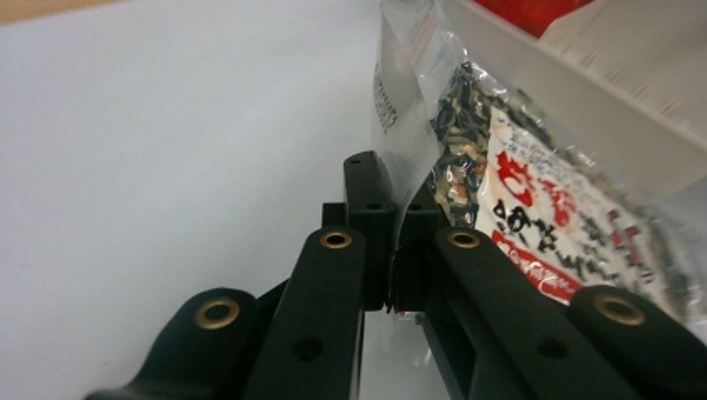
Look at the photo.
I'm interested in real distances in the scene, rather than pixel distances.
Between the spot at (x=299, y=124) and the spot at (x=95, y=240), the distance is 5 in.
Measured from the camera, the spot at (x=285, y=239) is 7 in away.
Of the spot at (x=482, y=70) and the spot at (x=95, y=240), the shallower in depth is the spot at (x=95, y=240).
The spot at (x=457, y=232) appears at a camera distance of 3 in.
For the spot at (x=616, y=319) versus the spot at (x=676, y=120), the deeper object is the spot at (x=676, y=120).
